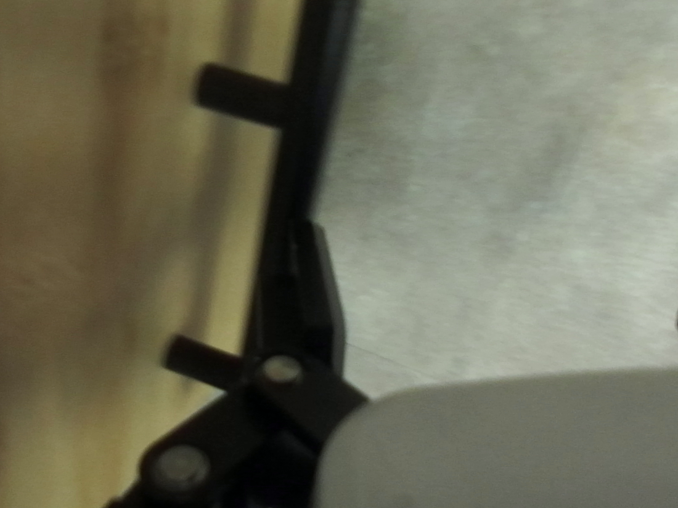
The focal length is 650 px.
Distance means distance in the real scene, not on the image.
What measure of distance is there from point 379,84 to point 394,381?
4.52 inches

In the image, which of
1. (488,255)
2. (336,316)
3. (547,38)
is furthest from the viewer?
(488,255)

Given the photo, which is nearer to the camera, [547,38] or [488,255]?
[547,38]

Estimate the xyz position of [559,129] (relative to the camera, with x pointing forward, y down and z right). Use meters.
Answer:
(0.212, -0.038, 0.067)

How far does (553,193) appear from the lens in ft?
0.72

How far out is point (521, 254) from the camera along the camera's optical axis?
0.23 m

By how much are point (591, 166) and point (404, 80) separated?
0.207ft

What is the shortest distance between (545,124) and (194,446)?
15.7 cm

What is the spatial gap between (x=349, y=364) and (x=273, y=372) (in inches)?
6.36

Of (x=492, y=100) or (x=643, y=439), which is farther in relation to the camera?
(x=492, y=100)

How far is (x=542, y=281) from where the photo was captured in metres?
0.23

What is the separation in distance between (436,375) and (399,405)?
0.583ft

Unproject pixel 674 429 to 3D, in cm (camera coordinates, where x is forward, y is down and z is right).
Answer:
(8.4, 2.1, 3.9)

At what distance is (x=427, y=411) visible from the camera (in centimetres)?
8.5

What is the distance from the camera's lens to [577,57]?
0.20 metres

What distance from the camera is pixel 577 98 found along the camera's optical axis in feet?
0.68

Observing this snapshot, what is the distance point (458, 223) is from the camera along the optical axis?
0.23m

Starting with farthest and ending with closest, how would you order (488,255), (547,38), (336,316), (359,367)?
(359,367)
(488,255)
(547,38)
(336,316)

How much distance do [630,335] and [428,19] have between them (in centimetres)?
12.2

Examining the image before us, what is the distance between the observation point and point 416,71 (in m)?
0.22

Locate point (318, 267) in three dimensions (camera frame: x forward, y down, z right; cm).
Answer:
(13.3, 0.3, -0.4)

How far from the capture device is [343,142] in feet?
0.77

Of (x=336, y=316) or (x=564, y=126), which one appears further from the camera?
(x=564, y=126)
